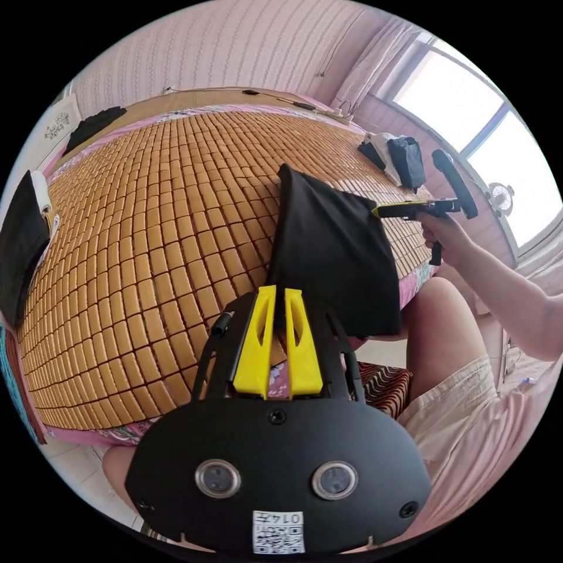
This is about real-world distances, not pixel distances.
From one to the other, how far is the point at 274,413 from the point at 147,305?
0.715 feet

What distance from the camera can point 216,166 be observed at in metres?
0.298

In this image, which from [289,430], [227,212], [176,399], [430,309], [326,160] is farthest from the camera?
[326,160]

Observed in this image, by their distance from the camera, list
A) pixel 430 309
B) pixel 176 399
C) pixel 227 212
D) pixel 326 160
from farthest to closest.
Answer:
pixel 326 160, pixel 430 309, pixel 227 212, pixel 176 399

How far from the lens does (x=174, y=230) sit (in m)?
0.218

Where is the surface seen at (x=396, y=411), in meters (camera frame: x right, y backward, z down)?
(0.214, -0.212, 0.237)

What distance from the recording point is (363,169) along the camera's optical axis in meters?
0.496

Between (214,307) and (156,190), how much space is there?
0.273 m

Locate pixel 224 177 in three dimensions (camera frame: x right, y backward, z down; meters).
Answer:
(-0.125, -0.288, -0.227)

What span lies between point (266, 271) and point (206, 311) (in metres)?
0.099

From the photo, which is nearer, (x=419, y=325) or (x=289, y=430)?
(x=289, y=430)

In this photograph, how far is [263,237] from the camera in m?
0.255

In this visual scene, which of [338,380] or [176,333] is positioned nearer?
[338,380]

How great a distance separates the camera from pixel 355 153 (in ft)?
1.803

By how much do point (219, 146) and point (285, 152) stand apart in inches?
7.54

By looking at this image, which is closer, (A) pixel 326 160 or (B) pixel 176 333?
(B) pixel 176 333

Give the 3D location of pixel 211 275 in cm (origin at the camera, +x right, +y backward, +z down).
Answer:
(-10.0, -21.3, -1.6)

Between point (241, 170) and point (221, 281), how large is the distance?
27.7cm

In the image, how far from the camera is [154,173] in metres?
0.245

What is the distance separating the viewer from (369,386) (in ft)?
0.892

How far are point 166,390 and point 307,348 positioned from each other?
19.5 centimetres

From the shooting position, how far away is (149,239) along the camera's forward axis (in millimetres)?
201

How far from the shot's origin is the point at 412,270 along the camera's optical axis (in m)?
0.351
